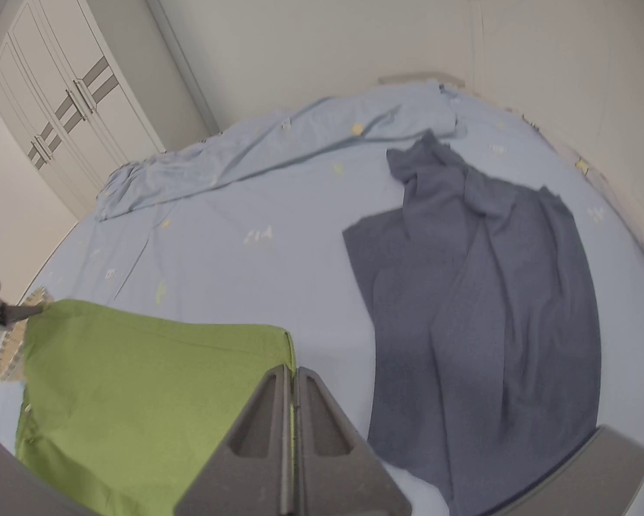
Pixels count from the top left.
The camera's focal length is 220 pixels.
Q1. From where the camera stands, is the surface at (135, 243) or the surface at (166, 378) closer?
A1. surface at (166, 378)

Q2. which one is more distant the surface at (173, 373) or the surface at (464, 175)
A2. surface at (464, 175)

Q3. How far is the surface at (137, 251) from me, looking through this camera in cm? Just the number.
A3. 42.4

Q4. How far away from the viewer does the surface at (472, 407) sit in cm? Just the number.
A4. 15.3

Q5. Compute the depth of the surface at (341, 208) in camera coordinates. In cm, please. Just the number.
A5. 37.3

